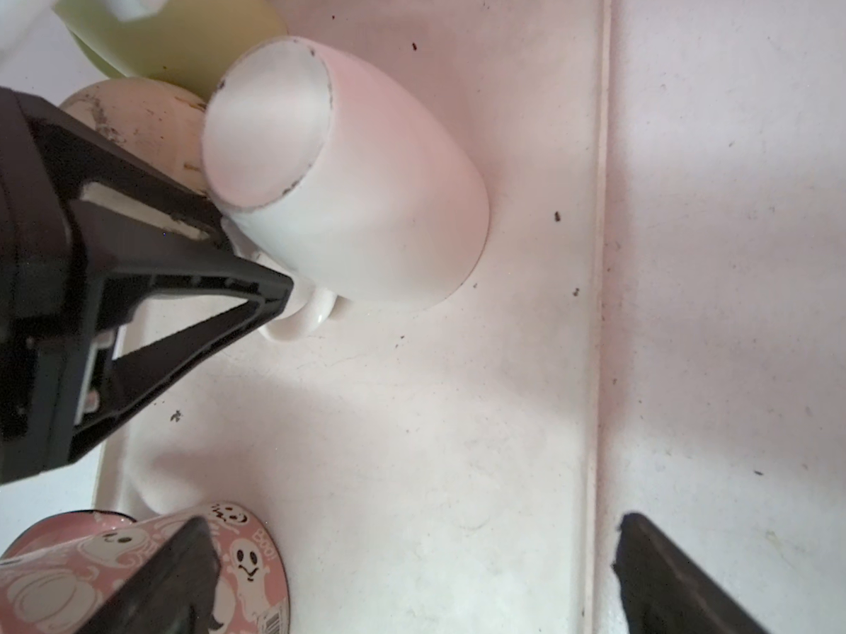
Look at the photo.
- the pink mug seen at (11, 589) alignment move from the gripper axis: 12 cm to the left, 6 cm down
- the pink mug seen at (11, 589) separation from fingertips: 14 cm
